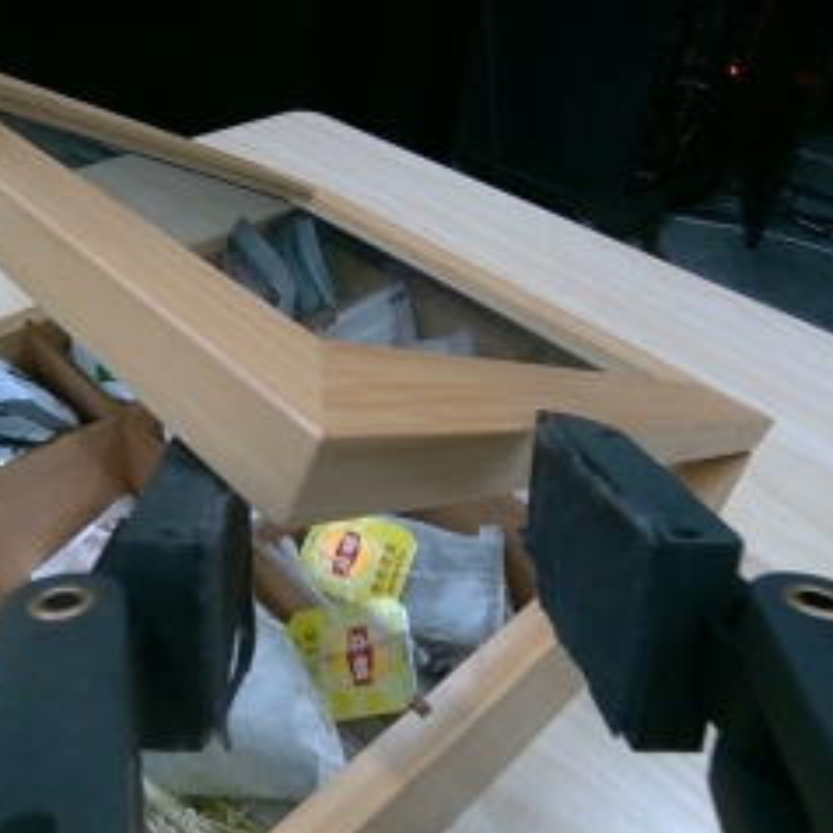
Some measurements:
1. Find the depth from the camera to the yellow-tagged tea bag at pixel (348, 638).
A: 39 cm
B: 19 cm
B
